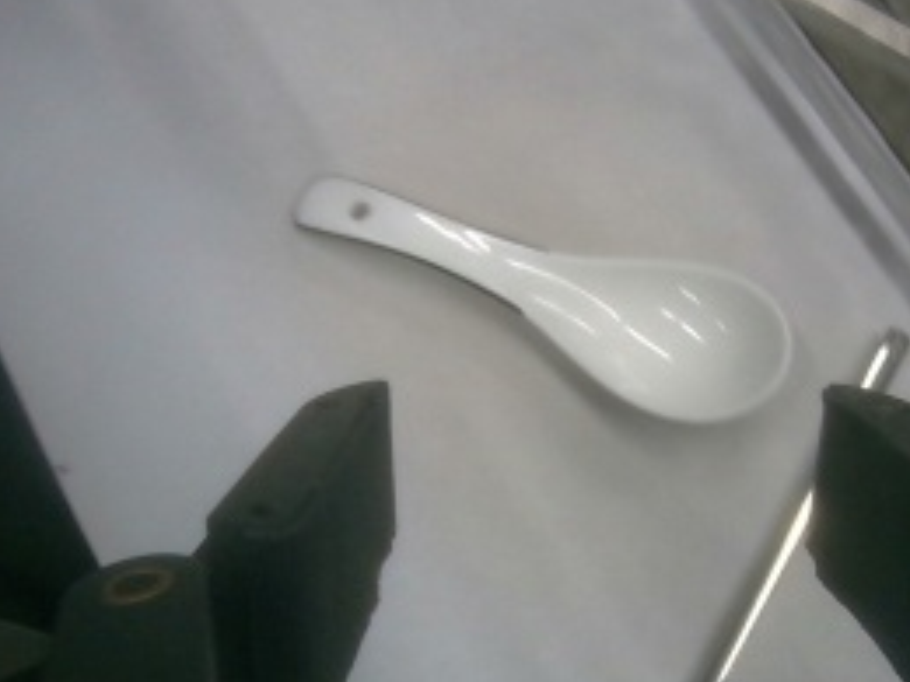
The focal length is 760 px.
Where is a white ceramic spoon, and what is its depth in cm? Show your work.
Pixel: (600, 302)
Edges: (295, 212), (786, 375)
Size in the image = √((786 − 295)² + (375 − 212)²) = 517 px
Real size ≈ 13.4 cm
Depth = focal length × real size / size in the image = 760 × 13.4 / 517 = 19.7 cm
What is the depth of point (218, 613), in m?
0.068
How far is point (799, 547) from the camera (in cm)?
19.8
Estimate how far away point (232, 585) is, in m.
0.067
